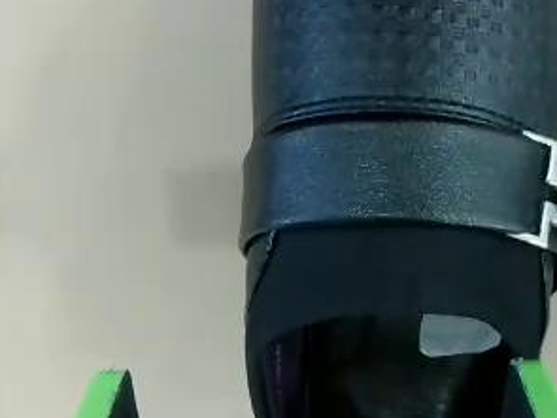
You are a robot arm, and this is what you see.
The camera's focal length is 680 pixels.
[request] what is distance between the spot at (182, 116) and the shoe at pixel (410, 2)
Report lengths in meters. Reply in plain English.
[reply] I get 0.107 m.
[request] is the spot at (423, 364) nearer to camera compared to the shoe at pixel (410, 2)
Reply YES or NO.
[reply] NO
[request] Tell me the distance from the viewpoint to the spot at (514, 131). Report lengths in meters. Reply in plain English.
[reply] It's about 0.138 m away.
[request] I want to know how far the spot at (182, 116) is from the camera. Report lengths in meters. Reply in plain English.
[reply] Depth: 0.226 m.
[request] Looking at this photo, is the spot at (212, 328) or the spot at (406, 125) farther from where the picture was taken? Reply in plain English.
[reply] I think the spot at (212, 328).
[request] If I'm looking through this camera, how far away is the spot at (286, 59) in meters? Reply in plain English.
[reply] Roughly 0.150 m from the viewpoint.
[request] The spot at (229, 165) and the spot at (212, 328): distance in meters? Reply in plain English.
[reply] Best guess: 0.068 m.
